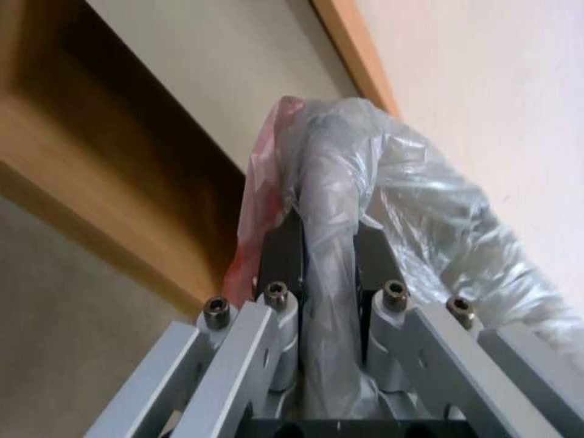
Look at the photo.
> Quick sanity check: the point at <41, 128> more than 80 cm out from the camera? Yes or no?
No.
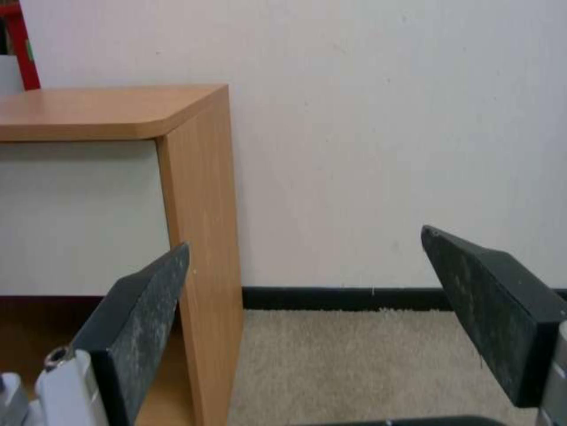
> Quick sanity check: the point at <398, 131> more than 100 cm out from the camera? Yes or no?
No.
